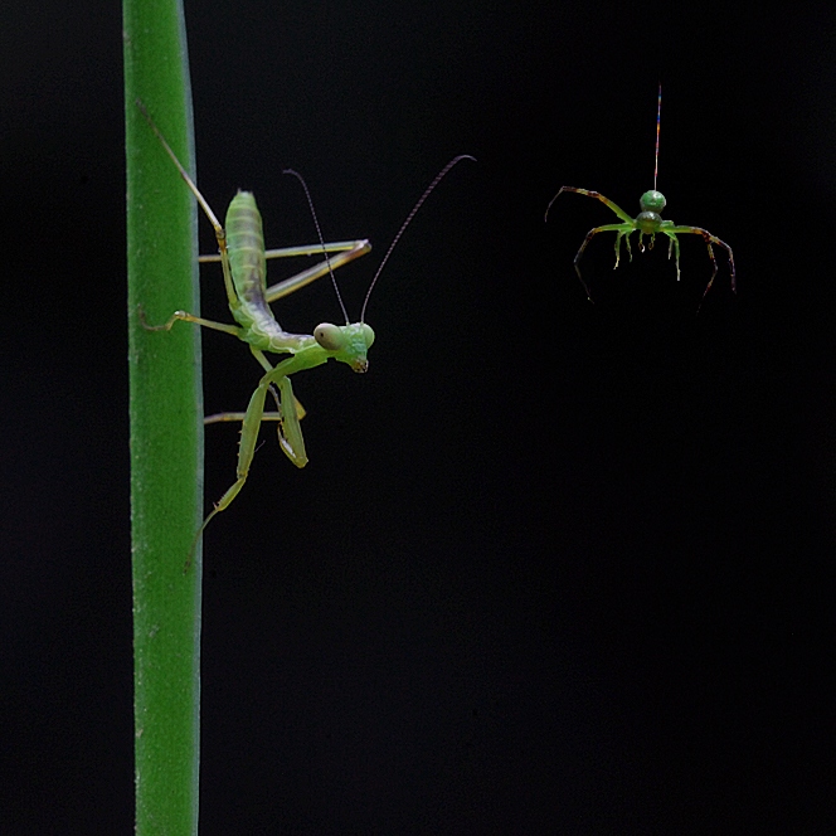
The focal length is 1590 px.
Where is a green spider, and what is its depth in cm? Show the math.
Location: (646, 223)
Opposite edges: (560, 188), (734, 276)
Span in pixels = sqrt((734 - 560)**2 + (276 - 188)**2) = 195 px
True span ~ 1.5 cm
Distance from the camera = focal length * true span / span in pixels = 1590 * 1.5 / 195 = 12.2 cm
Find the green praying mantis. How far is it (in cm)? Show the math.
Location: (262, 320)
Opposite edges: (186, 565), (288, 169)
Span in pixels = sqrt((288 - 186)**2 + (565 - 169)**2) = 409 px
True span ~ 2.8 cm
Distance from the camera = focal length * true span / span in pixels = 1590 * 2.8 / 409 = 10.9 cm
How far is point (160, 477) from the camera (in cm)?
8.6
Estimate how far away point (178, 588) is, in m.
0.086
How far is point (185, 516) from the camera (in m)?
0.086
